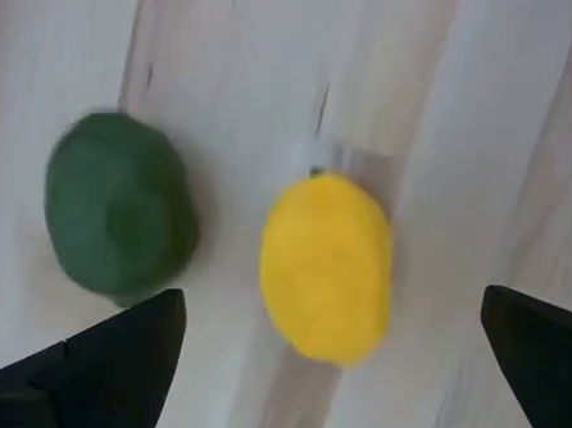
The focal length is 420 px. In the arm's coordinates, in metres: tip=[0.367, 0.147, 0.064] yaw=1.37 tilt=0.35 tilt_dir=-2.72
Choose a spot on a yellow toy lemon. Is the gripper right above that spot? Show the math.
Yellow toy lemon: pixel (326, 236)
Where the gripper would land: (343, 289)
Offset right in the image: about -0.006 m
Offset up in the image: about 0.017 m
Image right, in the arm's axes = (cos(yaw), sin(yaw)) = (cos(1.37), sin(1.37)) = (0.199, 0.980)
Image up, in the arm's axes = (-sin(yaw), cos(yaw)) = (-0.980, 0.199)
Move = offset right * image right + offset up * image up = -0.006 * (0.199, 0.980) + 0.017 * (-0.980, 0.199) = (-0.018, -0.002) m
New position = tip + move = (0.367, 0.147) + (-0.018, -0.002) = (0.349, 0.145) m
Distance to move = sqrt((-0.018)^2 + (-0.002)^2) = 0.018 m
Lined up (within 0.02 m)? 0.018 < 0.02, so yes
